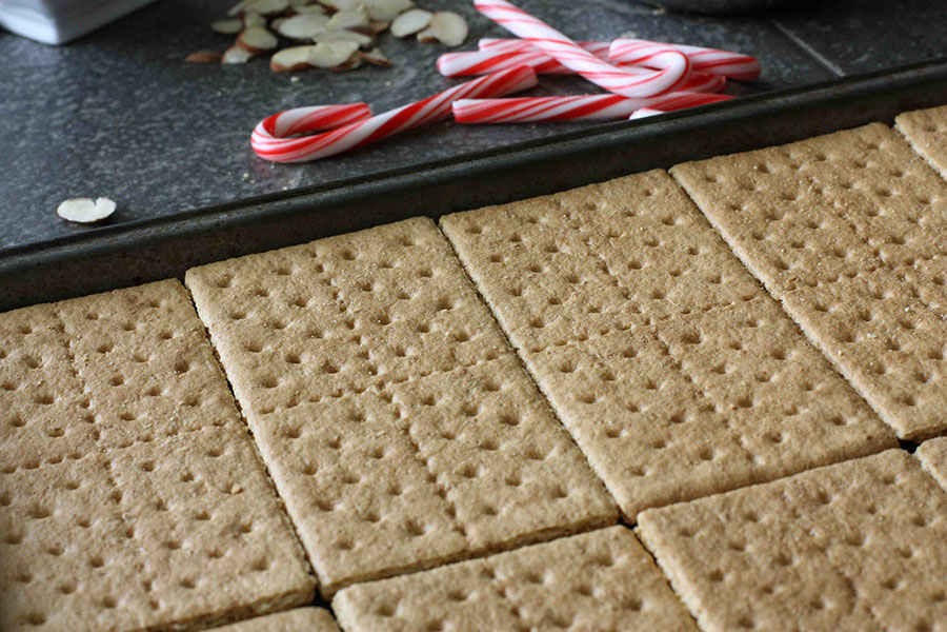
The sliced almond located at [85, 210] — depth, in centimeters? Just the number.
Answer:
54.6
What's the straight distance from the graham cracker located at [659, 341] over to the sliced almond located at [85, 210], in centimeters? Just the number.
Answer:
17.3
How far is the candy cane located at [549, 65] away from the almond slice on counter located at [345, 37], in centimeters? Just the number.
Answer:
7.0
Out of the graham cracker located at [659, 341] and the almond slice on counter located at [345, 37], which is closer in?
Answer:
graham cracker
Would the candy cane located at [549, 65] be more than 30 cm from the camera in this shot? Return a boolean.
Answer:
true
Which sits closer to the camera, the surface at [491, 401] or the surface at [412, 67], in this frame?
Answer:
surface at [491, 401]
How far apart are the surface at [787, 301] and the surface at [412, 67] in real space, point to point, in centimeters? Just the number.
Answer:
17.3
